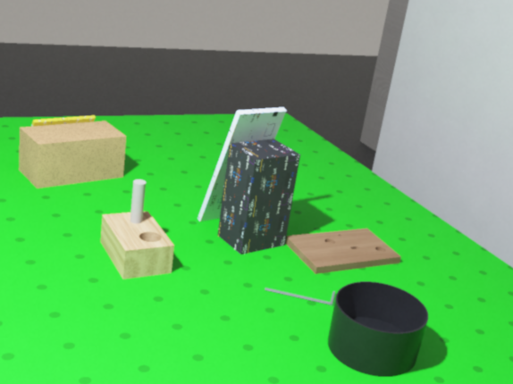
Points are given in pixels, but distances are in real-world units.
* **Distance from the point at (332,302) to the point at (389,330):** 0.083 meters
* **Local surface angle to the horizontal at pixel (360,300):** 89 deg
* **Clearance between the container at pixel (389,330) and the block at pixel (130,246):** 0.209 meters
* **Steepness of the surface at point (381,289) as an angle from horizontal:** 89 deg
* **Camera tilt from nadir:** 67 deg
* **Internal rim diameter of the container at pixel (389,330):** 0.099 meters
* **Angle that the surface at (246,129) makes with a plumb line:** 18 deg
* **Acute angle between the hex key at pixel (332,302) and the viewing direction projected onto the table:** 81 deg
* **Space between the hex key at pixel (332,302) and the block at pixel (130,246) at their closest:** 0.115 meters
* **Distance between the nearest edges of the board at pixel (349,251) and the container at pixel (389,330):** 0.111 meters
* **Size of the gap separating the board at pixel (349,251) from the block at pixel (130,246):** 0.180 meters
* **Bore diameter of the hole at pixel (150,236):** 0.027 meters
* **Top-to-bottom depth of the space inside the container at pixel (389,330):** 0.047 meters
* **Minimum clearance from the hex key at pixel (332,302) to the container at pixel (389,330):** 0.037 meters
